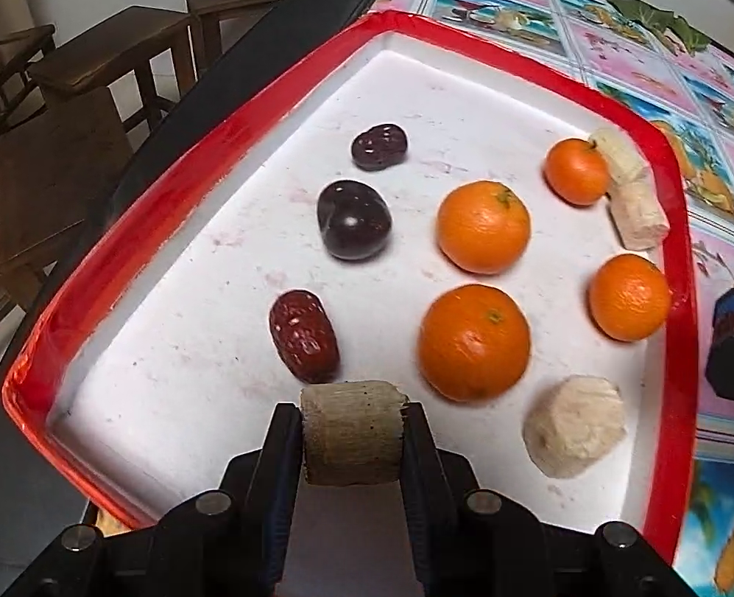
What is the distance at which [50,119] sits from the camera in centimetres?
64.2

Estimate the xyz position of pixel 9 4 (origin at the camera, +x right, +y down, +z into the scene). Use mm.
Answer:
(-1288, -1086, 994)

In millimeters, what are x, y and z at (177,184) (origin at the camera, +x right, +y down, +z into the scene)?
(-69, -42, 152)

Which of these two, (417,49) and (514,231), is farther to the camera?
(417,49)

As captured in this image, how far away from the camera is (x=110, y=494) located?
98 mm

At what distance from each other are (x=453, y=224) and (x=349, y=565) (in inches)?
4.70

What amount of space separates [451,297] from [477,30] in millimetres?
306

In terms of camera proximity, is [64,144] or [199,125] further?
[64,144]

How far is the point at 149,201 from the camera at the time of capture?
0.142m

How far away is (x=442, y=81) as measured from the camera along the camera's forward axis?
0.855 ft

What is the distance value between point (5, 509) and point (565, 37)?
1.726 ft

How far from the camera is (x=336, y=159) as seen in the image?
0.204m

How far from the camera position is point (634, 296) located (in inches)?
5.99

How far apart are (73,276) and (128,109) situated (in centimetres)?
143.1

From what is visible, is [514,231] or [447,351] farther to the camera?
[514,231]

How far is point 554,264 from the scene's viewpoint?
18.8 cm

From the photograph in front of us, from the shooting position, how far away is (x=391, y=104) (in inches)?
9.32
